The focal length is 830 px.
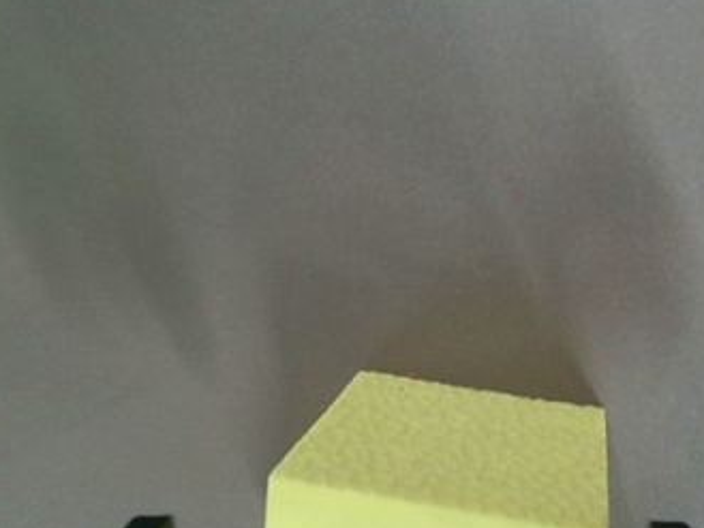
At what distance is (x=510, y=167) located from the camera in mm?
186

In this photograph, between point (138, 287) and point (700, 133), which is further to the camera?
point (138, 287)

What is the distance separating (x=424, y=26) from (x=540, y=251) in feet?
0.188

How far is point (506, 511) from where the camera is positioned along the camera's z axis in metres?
0.139

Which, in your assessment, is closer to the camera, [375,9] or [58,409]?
[375,9]

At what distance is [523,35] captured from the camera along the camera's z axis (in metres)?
0.180

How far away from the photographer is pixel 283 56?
19.7 centimetres

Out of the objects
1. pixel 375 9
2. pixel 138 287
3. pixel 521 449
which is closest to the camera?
pixel 521 449

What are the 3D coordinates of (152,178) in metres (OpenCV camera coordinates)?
(-0.048, -0.021, 0.211)

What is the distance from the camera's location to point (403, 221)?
195mm

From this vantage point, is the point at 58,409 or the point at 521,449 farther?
the point at 58,409

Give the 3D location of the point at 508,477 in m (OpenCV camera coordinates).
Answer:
(0.029, 0.040, 0.152)

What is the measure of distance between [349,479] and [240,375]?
0.237 feet

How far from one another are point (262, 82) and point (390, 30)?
0.033 m

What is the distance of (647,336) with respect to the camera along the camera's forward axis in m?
0.183

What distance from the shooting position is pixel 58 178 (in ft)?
0.718

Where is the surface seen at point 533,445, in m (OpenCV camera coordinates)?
(0.037, 0.037, 0.166)

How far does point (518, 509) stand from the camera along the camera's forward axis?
0.460 feet

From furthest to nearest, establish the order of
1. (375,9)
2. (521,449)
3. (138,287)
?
(138,287)
(375,9)
(521,449)

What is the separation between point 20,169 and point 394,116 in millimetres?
98

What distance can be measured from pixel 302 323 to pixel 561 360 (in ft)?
0.208

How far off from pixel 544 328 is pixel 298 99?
0.258 ft

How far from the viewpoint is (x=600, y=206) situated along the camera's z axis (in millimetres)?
181
